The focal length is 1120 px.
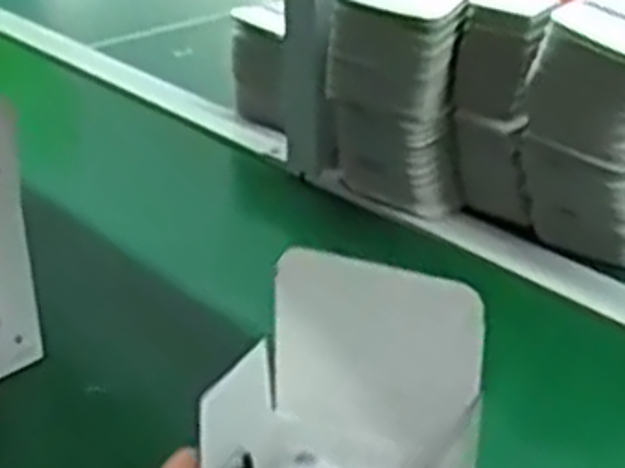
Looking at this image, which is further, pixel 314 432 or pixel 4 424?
pixel 4 424

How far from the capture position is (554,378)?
869 millimetres

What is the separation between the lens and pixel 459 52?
818mm

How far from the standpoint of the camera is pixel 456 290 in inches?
15.99

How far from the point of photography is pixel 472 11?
0.793 metres

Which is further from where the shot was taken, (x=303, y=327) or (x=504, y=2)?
(x=504, y=2)

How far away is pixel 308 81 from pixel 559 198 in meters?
0.213

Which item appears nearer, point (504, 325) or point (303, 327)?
point (303, 327)

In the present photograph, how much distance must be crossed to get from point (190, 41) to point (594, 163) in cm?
61.3

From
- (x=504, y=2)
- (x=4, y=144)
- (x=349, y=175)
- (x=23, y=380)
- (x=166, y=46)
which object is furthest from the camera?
(x=166, y=46)

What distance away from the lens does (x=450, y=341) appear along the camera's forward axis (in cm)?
40.9

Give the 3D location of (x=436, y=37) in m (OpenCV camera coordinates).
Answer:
(0.085, -0.135, 0.778)

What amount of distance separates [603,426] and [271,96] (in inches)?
14.53

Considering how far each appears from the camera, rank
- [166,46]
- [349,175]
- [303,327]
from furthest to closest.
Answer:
[166,46], [349,175], [303,327]

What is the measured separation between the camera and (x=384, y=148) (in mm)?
869

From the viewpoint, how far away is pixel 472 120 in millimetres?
828

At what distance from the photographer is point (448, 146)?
32.99 inches

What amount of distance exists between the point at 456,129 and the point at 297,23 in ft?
0.476

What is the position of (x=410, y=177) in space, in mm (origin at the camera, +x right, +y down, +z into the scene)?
(71, -41, 825)

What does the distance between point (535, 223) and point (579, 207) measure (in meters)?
0.050

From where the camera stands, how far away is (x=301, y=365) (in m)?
0.445

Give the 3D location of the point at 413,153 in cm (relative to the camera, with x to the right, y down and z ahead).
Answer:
(7.3, -5.8, 82.1)

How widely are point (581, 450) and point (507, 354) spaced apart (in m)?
0.093
